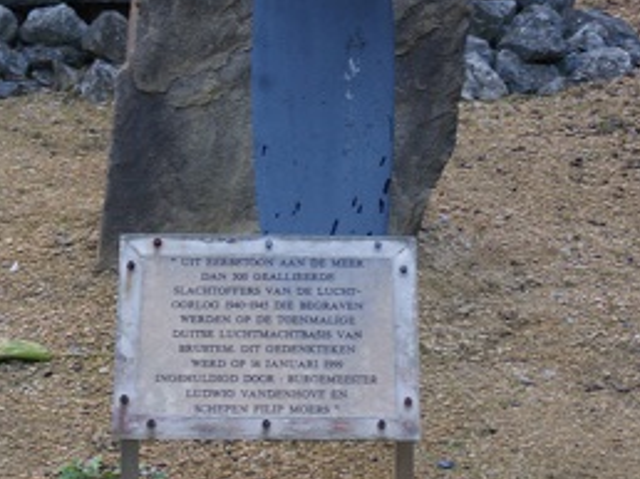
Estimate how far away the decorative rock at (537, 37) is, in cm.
669.9
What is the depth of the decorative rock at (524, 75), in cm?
654.3
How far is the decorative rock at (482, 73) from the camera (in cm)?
646.1
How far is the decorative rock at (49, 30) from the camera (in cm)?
664.1
